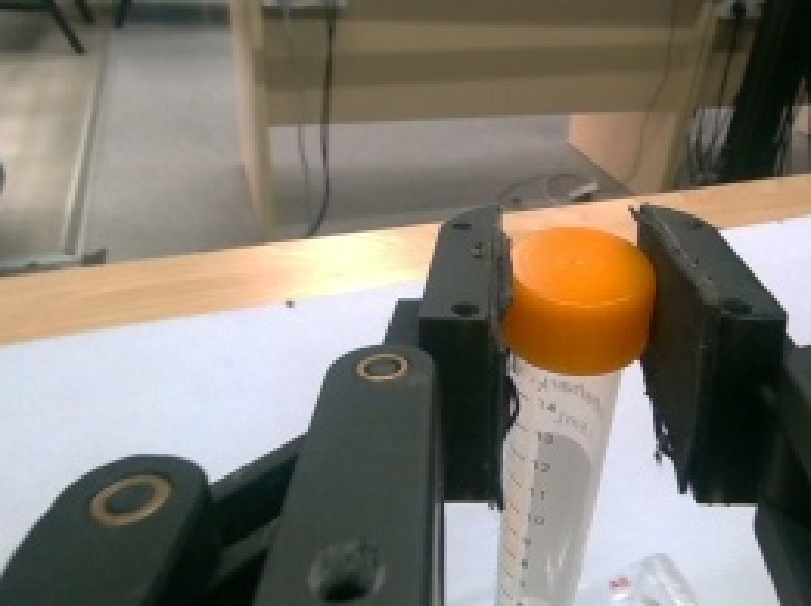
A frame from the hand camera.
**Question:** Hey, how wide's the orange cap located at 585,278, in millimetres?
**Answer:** About 19 millimetres.

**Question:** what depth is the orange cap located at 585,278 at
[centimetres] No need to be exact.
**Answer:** About 9 centimetres.

